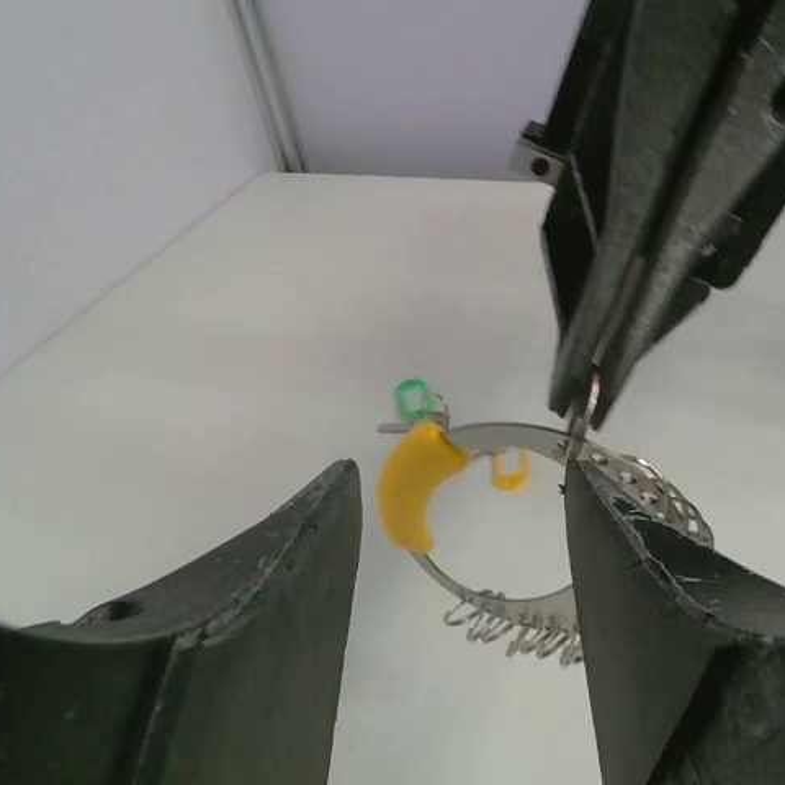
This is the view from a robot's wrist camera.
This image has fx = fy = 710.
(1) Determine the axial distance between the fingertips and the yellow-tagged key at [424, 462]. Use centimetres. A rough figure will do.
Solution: 3 centimetres
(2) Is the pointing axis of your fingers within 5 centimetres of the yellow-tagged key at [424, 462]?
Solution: Yes
